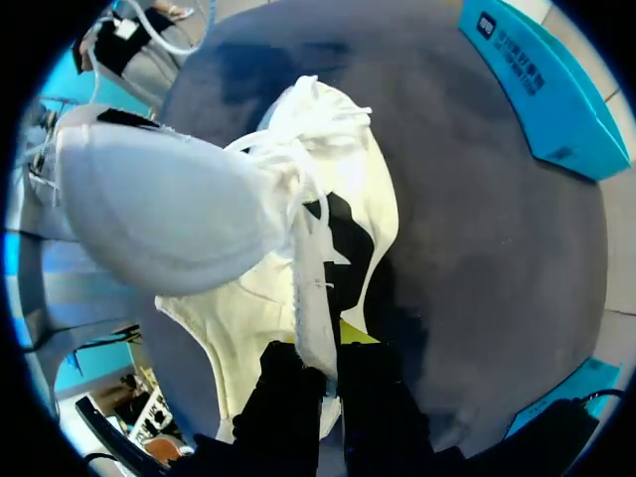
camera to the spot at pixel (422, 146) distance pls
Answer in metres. 0.193 m
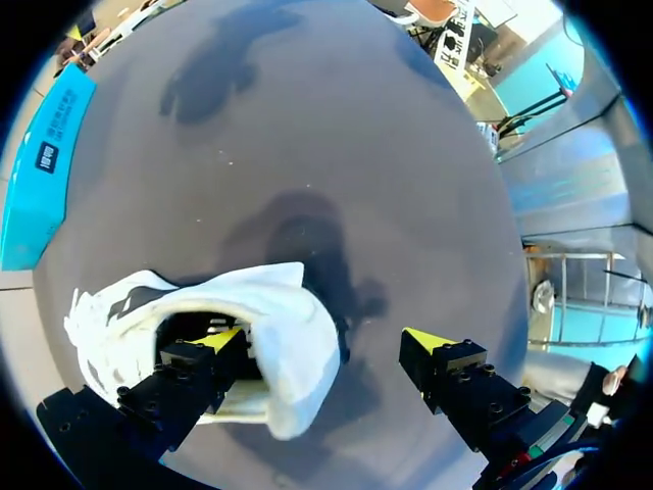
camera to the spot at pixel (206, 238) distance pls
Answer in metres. 0.170 m
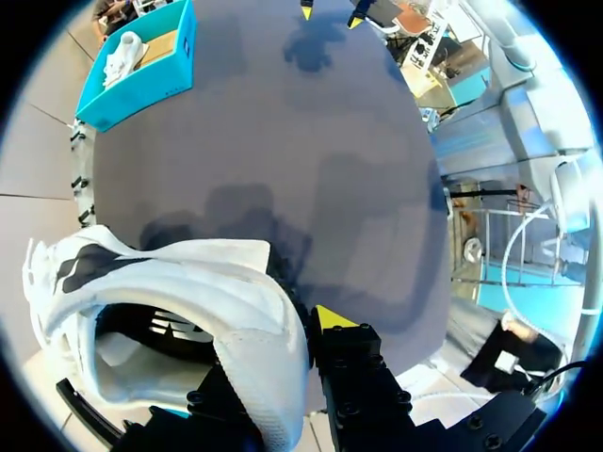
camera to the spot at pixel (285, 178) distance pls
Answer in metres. 0.402 m
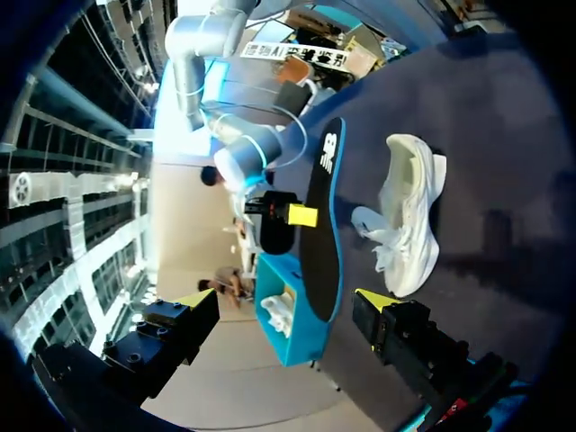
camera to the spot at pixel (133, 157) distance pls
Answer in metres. 4.241 m
